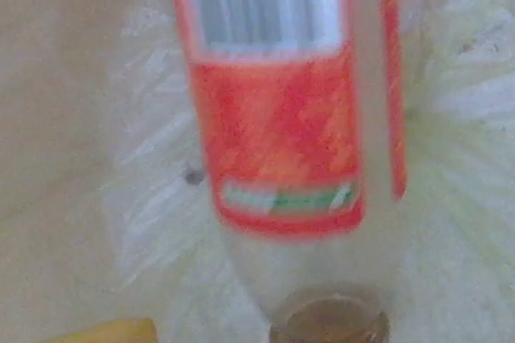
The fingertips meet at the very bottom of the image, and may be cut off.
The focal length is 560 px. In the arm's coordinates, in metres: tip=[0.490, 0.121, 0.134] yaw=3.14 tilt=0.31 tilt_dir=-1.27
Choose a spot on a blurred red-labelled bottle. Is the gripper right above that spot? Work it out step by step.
Blurred red-labelled bottle: at (286, 83)
Going straight down, the gripper lands at: (371, 182)
Gap right in the image ≈ -0.018 m
Gap up in the image ≈ 0.039 m
Image right, in the arm's axes = (cos(yaw), sin(yaw)) = (cos(3.14), sin(3.14)) = (-1.000, 0.002)
Image up, in the arm's axes = (-sin(yaw), cos(yaw)) = (-0.002, -1.000)
Move = gap right · image right + gap up · image up = -0.018 · (-1.000, 0.002) + 0.039 · (-0.002, -1.000) = (0.018, -0.039) m
Target = tip + move = (0.490, 0.121) + (0.018, -0.039) = (0.508, 0.082) m
Distance to move = √(0.018² + (-0.039)²) = 0.043 m
Lined up (within 0.02 m)? 0.043 ≥ 0.02, so no
